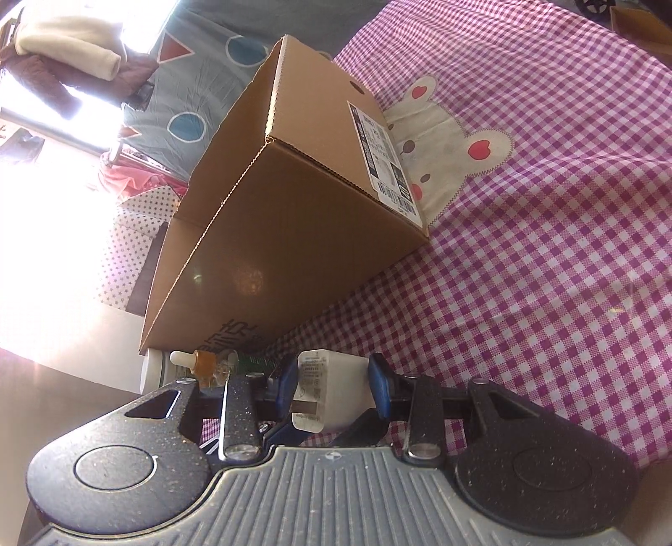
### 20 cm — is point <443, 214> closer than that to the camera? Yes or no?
yes

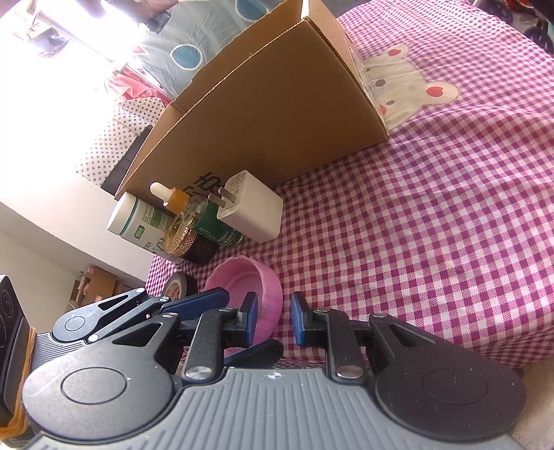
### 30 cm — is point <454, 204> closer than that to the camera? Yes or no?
yes

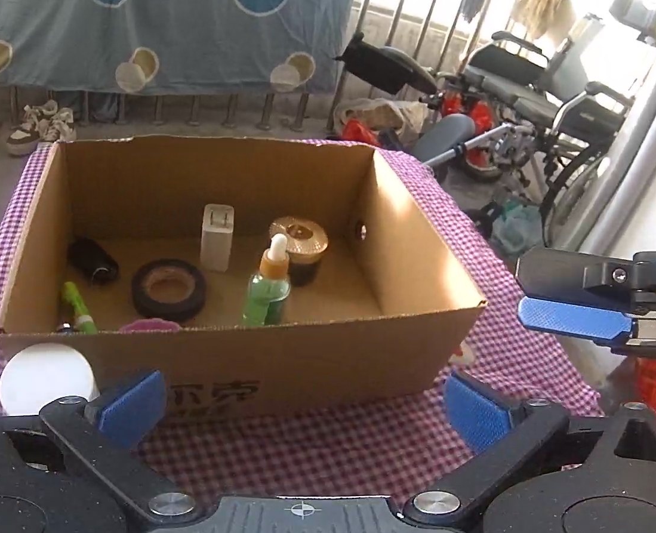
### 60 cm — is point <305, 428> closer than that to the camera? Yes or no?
yes

